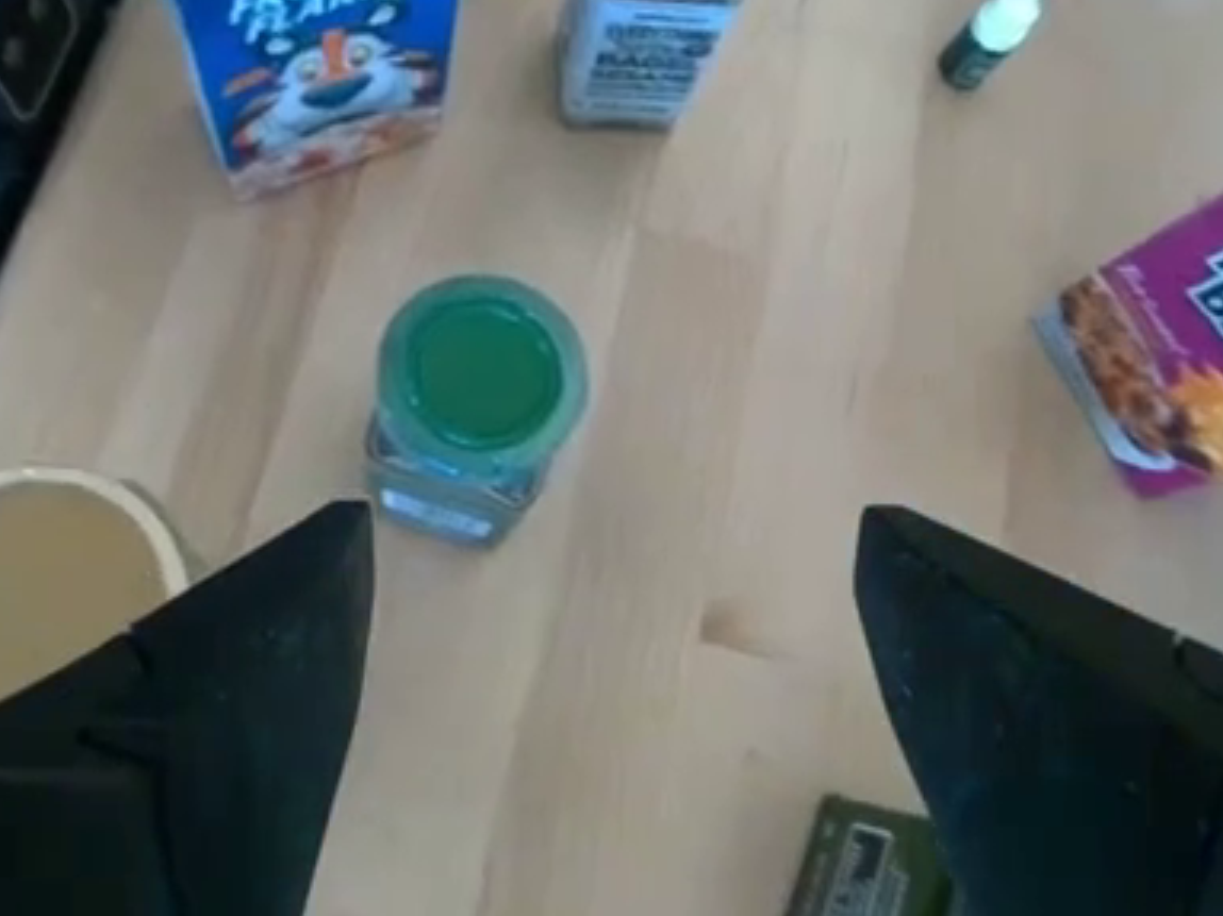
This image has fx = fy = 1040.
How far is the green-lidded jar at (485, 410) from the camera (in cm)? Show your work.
Actual span ≈ 4.1 cm
Edges: (379, 378), (568, 436)
Span in pixels = √((568 - 379)² + (436 - 378)²) = 198 px
Depth = focal length × actual span / span in pixels = 1040 × 4.1 / 198 = 21.5 cm
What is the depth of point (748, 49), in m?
0.380
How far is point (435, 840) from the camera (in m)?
0.288
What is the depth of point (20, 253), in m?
0.321
